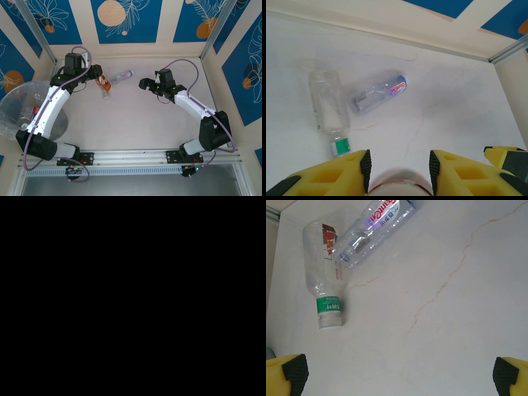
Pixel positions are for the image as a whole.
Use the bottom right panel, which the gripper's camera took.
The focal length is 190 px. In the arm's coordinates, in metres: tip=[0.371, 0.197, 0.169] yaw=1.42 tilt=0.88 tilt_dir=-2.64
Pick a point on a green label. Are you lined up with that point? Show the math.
Green label: pixel (329, 304)
Where the gripper would land if lowered straight down: (480, 347)
Offset right in the image ≈ -0.240 m
Offset up in the image ≈ 0.065 m
Image right, in the arm's axes = (cos(yaw), sin(yaw)) = (cos(1.42), sin(1.42)) = (0.150, 0.989)
Image up, in the arm's axes = (-sin(yaw), cos(yaw)) = (-0.989, 0.150)
Move = offset right × image right + offset up × image up = -0.240 × (0.150, 0.989) + 0.065 × (-0.989, 0.150) = (-0.100, -0.228) m
Goal = tip + move = (0.371, 0.197) + (-0.100, -0.228) = (0.271, -0.031) m
Length of the move = √((-0.100)² + (-0.228)²) = 0.249 m
Lined up (within 0.02 m)? 0.249 ≥ 0.02, so no
